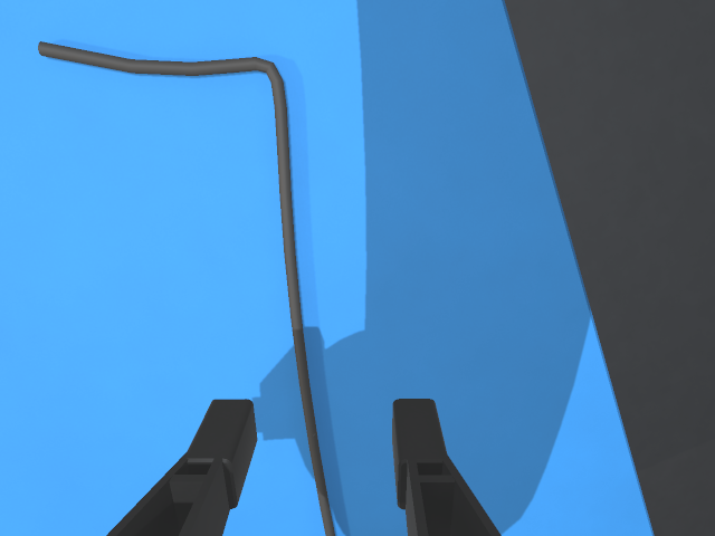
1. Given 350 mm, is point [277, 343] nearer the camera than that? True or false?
true
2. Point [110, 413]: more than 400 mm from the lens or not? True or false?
false
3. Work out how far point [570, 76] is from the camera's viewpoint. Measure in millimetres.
approx. 1030 mm
